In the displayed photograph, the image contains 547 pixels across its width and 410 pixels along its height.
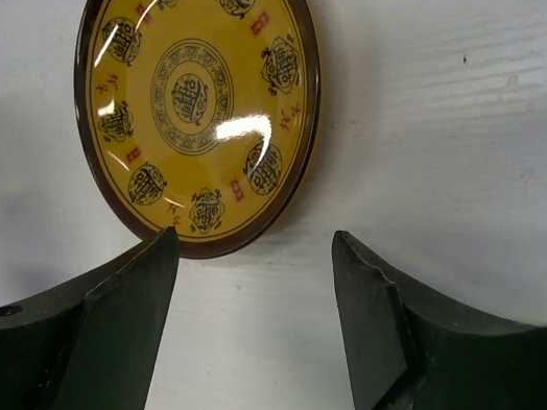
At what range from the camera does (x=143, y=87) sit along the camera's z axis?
21.0 cm

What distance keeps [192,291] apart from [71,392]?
15.0 centimetres

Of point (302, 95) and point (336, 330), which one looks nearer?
point (302, 95)

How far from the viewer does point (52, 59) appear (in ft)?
0.850

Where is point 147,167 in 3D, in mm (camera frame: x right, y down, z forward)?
(-67, -20, 218)

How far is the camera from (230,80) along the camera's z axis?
0.588 ft

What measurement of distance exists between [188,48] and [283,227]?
0.311ft

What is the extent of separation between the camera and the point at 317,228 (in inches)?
6.77

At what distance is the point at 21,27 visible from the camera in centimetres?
27.3

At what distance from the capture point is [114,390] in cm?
9.2

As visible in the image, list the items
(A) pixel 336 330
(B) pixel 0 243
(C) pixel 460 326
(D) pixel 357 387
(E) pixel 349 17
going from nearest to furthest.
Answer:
(C) pixel 460 326
(D) pixel 357 387
(E) pixel 349 17
(A) pixel 336 330
(B) pixel 0 243

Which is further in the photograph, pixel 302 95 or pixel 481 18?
pixel 302 95

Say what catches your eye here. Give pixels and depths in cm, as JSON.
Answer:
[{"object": "gold-patterned plate", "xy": [198, 94], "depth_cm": 19.1}]

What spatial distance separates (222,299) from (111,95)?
0.413 feet

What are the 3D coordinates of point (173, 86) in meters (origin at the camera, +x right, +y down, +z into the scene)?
(-0.049, -0.058, 0.199)

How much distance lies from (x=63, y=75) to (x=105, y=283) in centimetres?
21.4

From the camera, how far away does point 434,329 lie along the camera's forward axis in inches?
2.51

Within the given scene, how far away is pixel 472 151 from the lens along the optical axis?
0.135 metres
